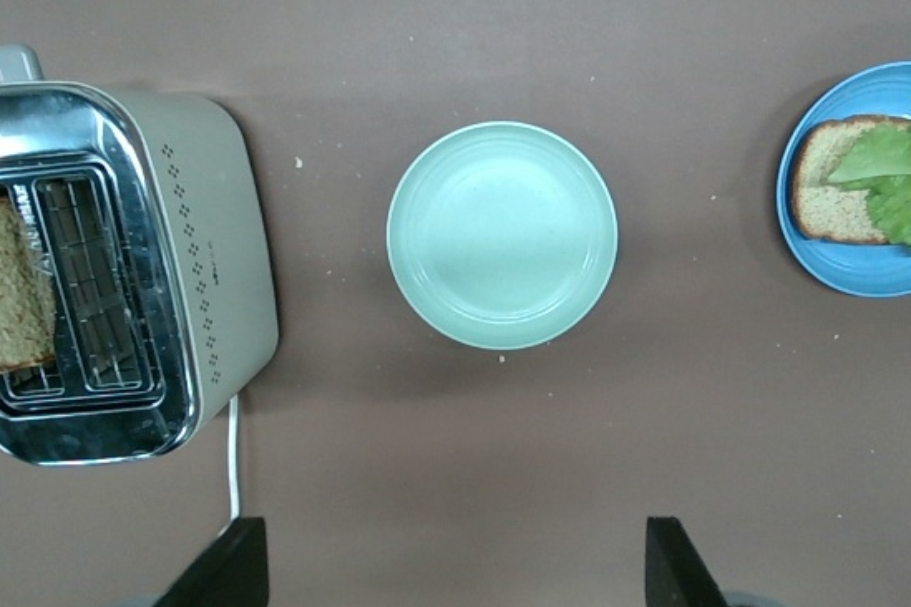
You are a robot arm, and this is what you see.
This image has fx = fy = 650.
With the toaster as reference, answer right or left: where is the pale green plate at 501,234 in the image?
Right

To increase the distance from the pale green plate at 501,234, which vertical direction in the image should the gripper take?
Down

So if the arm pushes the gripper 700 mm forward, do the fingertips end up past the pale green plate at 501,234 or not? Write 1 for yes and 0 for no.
1

